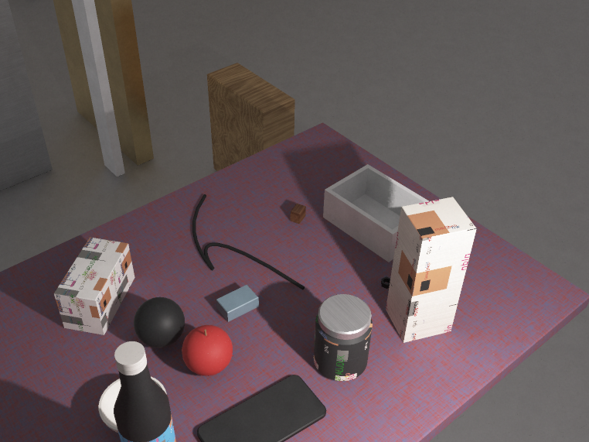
Input: Can you measure point (x=72, y=251) to the bottle at (x=141, y=406), in inches?
Output: about 19 inches
Input: Say whether the bin at (x=373, y=201) is located less than 34 inches from the camera that shot this. Return a boolean.
Output: false
Input: From the camera's point of view, which is nearer: point (x=72, y=251) or the box at (x=95, y=286)?
Output: the box at (x=95, y=286)
Input: How much more distant than the bottle at (x=141, y=406) is the jar at (x=342, y=337), in inches?
Output: about 7 inches
